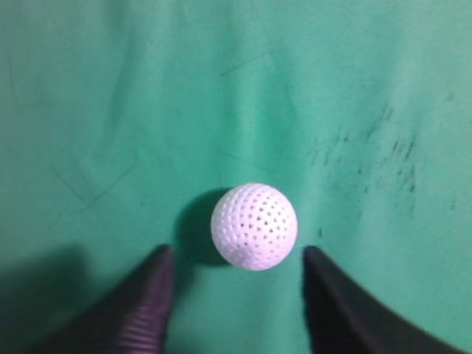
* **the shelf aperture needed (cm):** no shelf visible
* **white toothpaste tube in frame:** false
